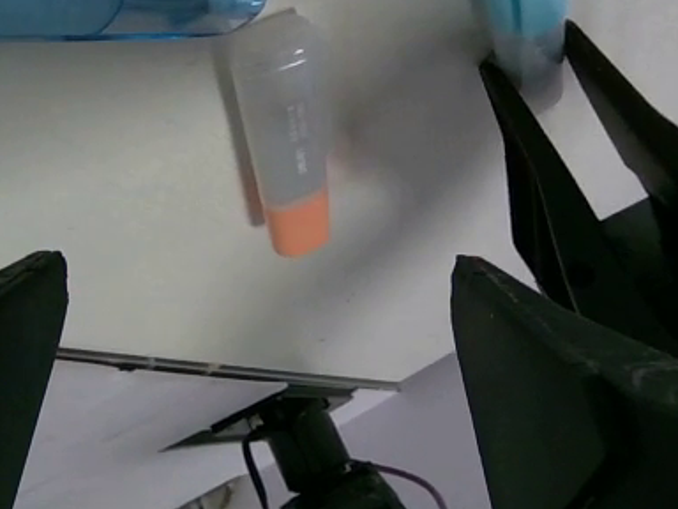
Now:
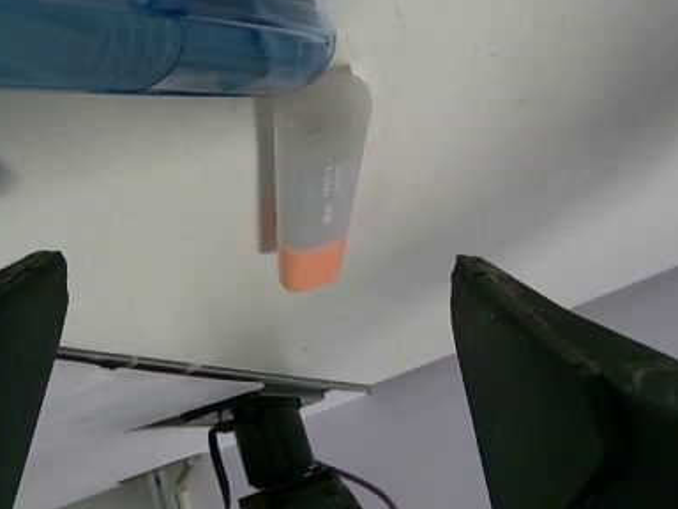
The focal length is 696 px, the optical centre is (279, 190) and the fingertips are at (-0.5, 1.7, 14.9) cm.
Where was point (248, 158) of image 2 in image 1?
[216, 116]
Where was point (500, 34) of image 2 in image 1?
out of view
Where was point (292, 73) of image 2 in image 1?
[233, 7]
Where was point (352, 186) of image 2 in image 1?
[319, 130]
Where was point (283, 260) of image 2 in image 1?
[271, 225]
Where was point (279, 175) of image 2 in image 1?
[248, 128]
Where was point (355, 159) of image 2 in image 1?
[316, 98]
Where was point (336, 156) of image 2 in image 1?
[295, 93]
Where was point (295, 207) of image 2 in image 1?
[269, 160]
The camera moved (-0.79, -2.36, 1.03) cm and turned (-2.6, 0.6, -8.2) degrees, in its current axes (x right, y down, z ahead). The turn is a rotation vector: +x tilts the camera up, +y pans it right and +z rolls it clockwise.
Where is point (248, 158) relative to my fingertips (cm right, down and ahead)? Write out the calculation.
Match in image 1: (216, 116)
Lens distortion: small
With the camera's turn undone = (216, 116) rotated by (2.6, -0.6, 8.2) degrees = (222, 75)
Parallax in y = 75 − 158 = -83 px
Pixels from centre = 75 − 190 = -115 px
Depth = (focal length × move down − pixels from centre × move ahead) ÷ parallax = (696 × (-2.36) − (-115) × 1.03) ÷ (-83) = (-1642.56 − (-118.45)) ÷ (-83) = -1524.11 ÷ (-83) = 18.4 cm
Right of the camera = (x − centre x) × depth ÷ focal length = (248 − 279) × 18.4 ÷ 696 = -0.8 cm
Down from the camera = (y − centre y) × depth ÷ focal length = (158 − 190) × 18.4 ÷ 696 = -0.8 cm
From the fingertips = (right, down, depth) − fingertips = (-0.8, -0.8, 18.4) − (-0.5, 1.7, 14.9) = (-0.3, -2.5, 3.5) cm
Between the fingers? no
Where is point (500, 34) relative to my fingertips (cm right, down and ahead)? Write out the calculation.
Match in image 1: out of view, so can't triangulate
Depth by eye ≈ 17.0 cm
Right of the camera = (x − centre x) × depth ÷ focal length = (500 − 279) × 17.0 ÷ 696 = 5.4 cm
Down from the camera = (y − centre y) × depth ÷ focal length = (34 − 190) × 17.0 ÷ 696 = -3.8 cm
From the fingertips = (right, down, depth) − fingertips = (5.4, -3.8, 17.0) − (-0.5, 1.7, 14.9) = (5.9, -5.5, 2.1) cm
Between the fingers? no
